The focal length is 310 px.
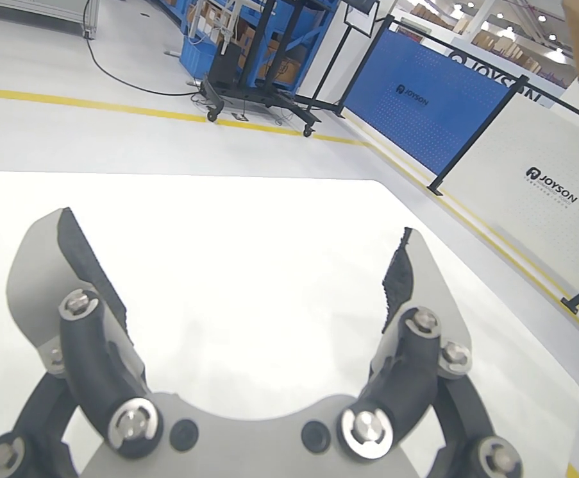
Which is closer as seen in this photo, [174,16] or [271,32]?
[271,32]

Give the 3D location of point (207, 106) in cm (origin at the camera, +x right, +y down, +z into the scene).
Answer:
(-63.9, -104.1, 228.9)

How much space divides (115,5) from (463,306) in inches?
190.75

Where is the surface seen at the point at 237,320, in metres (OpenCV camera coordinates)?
(-0.056, 0.087, 0.329)

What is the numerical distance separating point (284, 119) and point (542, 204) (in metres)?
2.29

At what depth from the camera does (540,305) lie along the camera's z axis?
7.899ft

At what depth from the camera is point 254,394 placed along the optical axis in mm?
283

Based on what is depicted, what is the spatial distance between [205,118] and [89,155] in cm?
102.3

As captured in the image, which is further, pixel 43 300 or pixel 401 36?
pixel 401 36

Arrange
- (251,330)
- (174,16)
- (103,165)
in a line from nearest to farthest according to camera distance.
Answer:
(251,330), (103,165), (174,16)

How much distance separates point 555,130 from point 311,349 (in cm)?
313.3

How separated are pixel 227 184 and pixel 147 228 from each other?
0.593 ft

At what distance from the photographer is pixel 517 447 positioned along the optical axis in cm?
40.8

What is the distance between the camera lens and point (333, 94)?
3.69 meters

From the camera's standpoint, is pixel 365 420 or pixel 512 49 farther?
pixel 512 49

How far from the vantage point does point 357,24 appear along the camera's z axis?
289.8 cm

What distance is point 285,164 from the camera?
7.087ft

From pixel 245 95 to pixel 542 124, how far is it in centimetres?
240.1

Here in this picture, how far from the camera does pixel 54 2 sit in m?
2.02

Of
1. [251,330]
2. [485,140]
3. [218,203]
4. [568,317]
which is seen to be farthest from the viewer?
[485,140]

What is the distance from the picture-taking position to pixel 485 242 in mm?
2830

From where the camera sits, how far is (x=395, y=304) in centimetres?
10.3

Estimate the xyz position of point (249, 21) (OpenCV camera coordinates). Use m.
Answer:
(-0.337, -1.912, 2.526)
